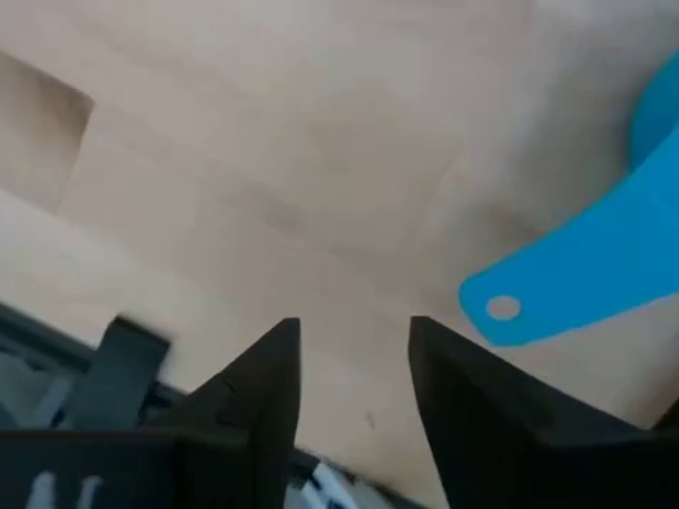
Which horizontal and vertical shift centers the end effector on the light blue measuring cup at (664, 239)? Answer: 8.5 centimetres to the right, then 1.7 centimetres up
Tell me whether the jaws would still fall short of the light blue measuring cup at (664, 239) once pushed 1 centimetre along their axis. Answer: yes
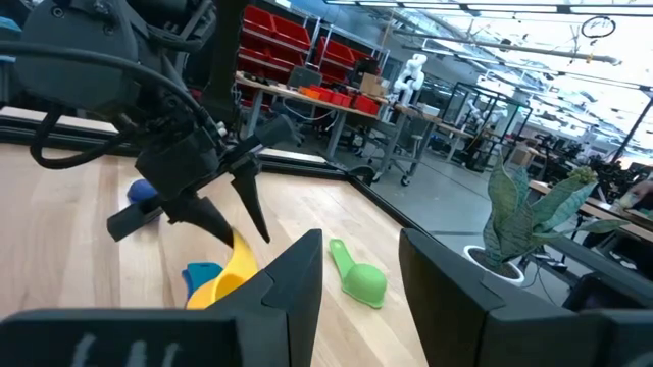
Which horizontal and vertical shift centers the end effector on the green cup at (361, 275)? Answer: 3.4 centimetres to the right, then 21.1 centimetres down
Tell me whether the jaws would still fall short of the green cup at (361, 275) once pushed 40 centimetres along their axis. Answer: no
